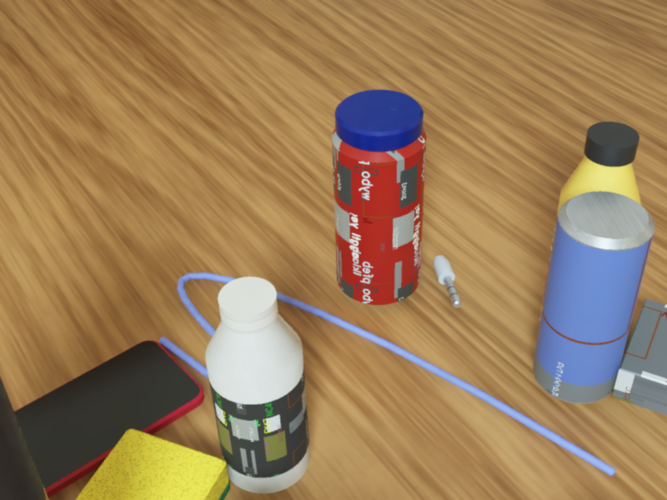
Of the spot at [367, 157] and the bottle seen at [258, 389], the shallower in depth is the bottle seen at [258, 389].
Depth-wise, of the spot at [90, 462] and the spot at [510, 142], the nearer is the spot at [90, 462].
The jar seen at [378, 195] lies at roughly 57.3 cm from the camera.
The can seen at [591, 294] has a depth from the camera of 50.3 cm.
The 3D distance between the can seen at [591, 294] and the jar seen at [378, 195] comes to 14.9 cm.
